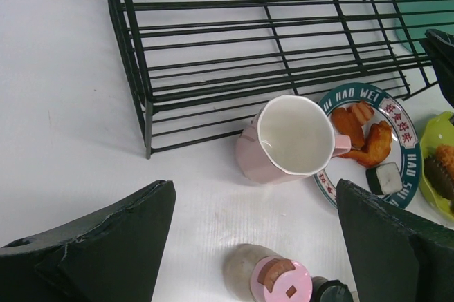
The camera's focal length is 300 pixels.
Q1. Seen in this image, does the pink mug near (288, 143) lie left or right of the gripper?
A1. Right.

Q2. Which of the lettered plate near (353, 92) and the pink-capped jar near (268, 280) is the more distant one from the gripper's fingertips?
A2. The lettered plate.

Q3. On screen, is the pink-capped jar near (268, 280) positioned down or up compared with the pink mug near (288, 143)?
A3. Down.

